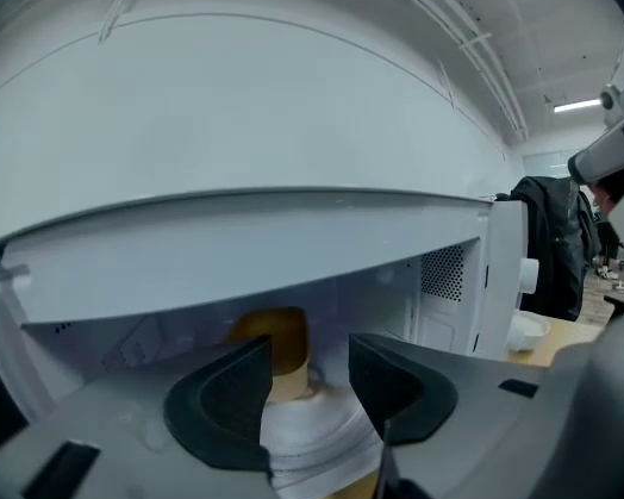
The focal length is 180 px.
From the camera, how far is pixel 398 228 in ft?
0.237

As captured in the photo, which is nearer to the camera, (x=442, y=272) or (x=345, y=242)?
(x=345, y=242)

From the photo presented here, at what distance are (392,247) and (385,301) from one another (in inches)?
7.32

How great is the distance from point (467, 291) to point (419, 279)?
54mm

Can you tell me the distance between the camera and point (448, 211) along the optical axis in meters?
0.090

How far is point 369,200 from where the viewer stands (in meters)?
0.065

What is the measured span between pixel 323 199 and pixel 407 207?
0.043 meters

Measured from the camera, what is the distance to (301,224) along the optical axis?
56 mm

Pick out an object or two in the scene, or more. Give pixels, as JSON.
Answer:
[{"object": "white ribbed turntable", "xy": [311, 435]}, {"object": "tan container", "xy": [275, 347]}]

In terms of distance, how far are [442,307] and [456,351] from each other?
0.050 meters

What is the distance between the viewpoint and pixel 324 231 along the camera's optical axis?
0.059 meters

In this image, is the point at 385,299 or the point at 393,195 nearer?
the point at 393,195

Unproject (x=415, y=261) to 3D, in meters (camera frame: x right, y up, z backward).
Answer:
(0.115, -0.013, -0.185)

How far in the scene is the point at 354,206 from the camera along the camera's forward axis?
0.205ft

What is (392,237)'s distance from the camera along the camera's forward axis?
7.1 centimetres

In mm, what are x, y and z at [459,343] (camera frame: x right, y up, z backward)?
(147, -95, -139)

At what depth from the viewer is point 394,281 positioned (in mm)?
213

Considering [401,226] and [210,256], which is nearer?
[210,256]
